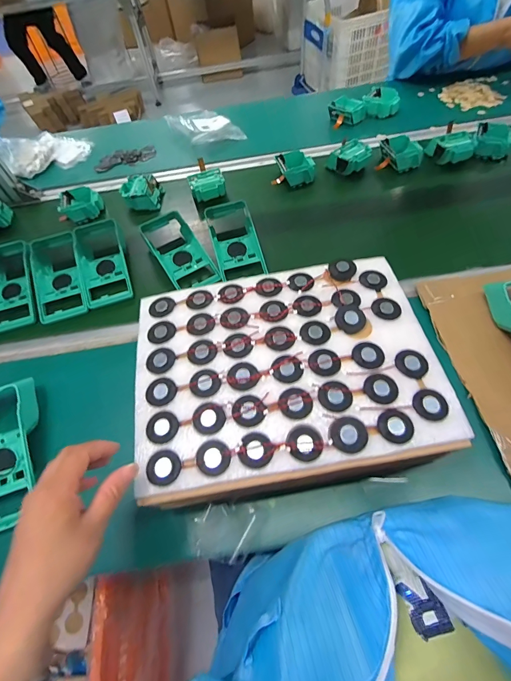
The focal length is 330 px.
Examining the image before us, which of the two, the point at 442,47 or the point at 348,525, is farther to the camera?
the point at 442,47

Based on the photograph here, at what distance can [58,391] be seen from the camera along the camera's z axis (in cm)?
50.1

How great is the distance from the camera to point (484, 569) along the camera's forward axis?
214 millimetres

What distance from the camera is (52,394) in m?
0.50

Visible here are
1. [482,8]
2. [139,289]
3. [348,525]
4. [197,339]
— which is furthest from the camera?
[482,8]

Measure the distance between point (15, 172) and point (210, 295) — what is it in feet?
2.50

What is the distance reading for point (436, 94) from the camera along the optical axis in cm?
91.0

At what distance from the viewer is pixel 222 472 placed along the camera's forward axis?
1.010 feet

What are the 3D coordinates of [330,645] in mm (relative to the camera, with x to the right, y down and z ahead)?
(46, 188, 202)

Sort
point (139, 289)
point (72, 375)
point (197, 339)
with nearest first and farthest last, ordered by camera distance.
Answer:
point (197, 339) → point (72, 375) → point (139, 289)

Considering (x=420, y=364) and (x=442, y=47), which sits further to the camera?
(x=442, y=47)

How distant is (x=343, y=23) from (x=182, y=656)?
3170mm

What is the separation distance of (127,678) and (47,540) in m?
0.76

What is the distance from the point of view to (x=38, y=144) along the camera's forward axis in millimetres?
901

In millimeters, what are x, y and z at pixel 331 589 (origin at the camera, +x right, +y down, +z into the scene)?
(54, 177, 232)

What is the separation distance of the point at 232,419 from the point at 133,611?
0.73 meters

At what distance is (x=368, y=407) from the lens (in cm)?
32.8

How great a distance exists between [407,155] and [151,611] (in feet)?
3.96

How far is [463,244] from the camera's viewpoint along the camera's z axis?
0.69 metres

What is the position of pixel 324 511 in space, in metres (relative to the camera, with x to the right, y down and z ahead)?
(0.082, 0.202, 0.385)

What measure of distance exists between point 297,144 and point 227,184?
0.35 m

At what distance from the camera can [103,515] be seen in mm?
262

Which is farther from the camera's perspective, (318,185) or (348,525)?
(318,185)
